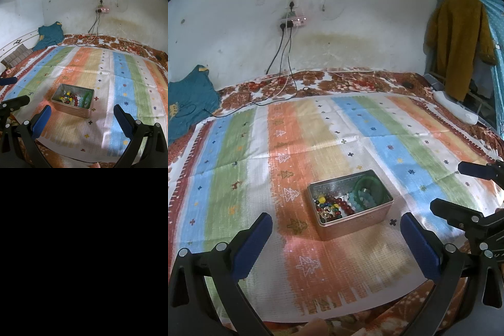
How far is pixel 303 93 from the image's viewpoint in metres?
0.784

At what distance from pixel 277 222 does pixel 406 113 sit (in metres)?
0.742

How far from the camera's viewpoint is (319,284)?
0.662 feet

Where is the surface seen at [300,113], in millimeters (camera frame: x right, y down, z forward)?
(-147, -222, 614)

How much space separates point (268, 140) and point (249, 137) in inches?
3.51

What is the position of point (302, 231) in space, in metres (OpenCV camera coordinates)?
(-0.063, 0.119, 0.279)

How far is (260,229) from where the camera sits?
0.304 ft

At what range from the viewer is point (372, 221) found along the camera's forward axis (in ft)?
0.941

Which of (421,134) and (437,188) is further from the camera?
(421,134)

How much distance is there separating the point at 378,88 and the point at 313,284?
1047 mm

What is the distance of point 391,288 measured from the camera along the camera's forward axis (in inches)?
7.43

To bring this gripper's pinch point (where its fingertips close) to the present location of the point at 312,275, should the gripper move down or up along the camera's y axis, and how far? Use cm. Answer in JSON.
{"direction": "down", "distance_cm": 13.8}

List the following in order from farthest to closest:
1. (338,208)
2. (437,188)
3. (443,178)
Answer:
(443,178) > (437,188) > (338,208)

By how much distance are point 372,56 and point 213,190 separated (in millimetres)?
1258

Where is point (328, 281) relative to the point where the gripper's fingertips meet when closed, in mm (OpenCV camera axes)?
(-12, 144, 78)

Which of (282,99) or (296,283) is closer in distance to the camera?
(296,283)

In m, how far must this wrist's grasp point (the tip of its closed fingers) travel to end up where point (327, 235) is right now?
0.150

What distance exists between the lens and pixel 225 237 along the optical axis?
0.243 meters

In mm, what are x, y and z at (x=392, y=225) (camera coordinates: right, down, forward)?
(117, 117, 297)

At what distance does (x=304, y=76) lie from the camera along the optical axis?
0.889 m

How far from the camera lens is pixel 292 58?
0.847 m

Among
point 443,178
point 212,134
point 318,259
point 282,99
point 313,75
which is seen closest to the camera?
point 318,259

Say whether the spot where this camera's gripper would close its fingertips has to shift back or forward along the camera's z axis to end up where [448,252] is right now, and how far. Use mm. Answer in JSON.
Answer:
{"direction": "back", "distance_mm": 71}

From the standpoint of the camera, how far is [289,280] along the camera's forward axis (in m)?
0.201

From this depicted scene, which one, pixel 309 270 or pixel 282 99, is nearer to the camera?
pixel 309 270

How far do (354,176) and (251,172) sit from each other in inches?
10.50

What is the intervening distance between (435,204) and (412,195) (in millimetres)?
254
